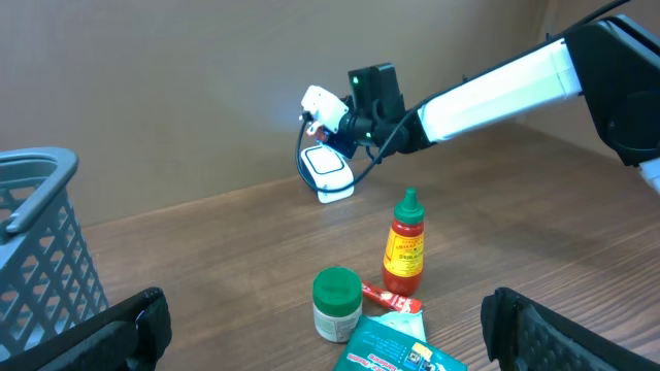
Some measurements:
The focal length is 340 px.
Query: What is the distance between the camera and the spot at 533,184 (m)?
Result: Around 0.776 m.
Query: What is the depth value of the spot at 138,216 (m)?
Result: Around 0.716 m.
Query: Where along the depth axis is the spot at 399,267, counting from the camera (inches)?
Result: Around 19.1 in.
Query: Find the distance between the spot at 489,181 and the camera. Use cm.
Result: Around 79.6 cm.
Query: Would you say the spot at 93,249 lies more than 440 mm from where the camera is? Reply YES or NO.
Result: YES.
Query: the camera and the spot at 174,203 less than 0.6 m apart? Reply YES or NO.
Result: NO.
